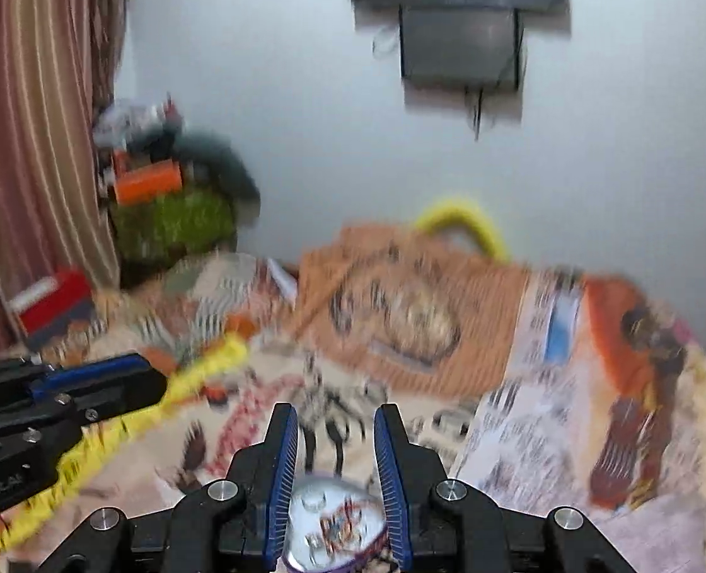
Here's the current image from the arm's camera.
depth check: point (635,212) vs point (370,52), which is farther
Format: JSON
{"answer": "point (370,52)"}
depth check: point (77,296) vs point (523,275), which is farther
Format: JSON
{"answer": "point (77,296)"}
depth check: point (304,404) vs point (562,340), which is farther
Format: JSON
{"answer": "point (562,340)"}
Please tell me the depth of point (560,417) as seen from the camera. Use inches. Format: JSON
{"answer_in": 16.0}
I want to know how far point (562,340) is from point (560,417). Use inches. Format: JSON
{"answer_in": 10.3}
